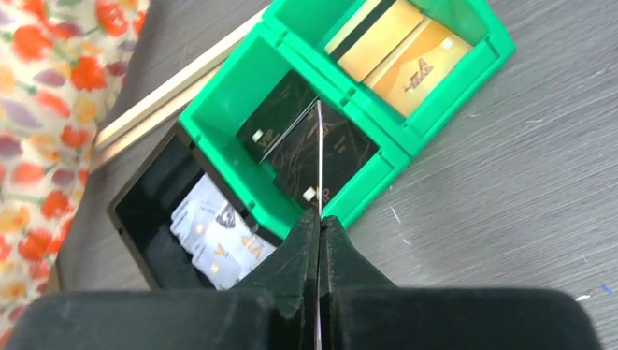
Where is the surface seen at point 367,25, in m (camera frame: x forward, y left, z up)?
(0.396, -0.058, 0.147)

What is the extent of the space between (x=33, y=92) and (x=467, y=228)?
0.432 metres

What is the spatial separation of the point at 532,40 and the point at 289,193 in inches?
10.07

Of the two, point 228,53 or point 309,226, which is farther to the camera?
point 228,53

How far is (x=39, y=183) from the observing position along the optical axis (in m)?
0.435

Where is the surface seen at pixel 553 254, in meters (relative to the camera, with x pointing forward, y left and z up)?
(0.301, -0.188, -0.061)

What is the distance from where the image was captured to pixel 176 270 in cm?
41.0

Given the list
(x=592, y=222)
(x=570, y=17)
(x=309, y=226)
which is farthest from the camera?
(x=570, y=17)

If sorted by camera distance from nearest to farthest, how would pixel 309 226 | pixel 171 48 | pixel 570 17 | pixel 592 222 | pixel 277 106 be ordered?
pixel 309 226 → pixel 592 222 → pixel 570 17 → pixel 277 106 → pixel 171 48

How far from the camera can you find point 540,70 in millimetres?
330

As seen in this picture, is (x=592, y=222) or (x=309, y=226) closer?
(x=309, y=226)

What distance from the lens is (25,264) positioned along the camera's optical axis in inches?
17.06

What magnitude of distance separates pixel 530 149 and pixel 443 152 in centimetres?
7.0

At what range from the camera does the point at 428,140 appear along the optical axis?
1.091ft

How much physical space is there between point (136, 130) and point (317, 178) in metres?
0.253

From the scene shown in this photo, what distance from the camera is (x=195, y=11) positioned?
523 mm

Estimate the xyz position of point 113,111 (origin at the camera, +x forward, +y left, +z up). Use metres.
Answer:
(0.548, 0.259, 0.084)

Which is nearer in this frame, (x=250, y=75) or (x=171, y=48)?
(x=250, y=75)

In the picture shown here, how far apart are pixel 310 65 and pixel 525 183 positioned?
20.1cm

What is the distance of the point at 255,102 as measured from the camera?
1.411ft

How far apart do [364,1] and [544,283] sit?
1.020 feet

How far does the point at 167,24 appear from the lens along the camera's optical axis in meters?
0.540

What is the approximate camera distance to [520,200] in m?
0.319
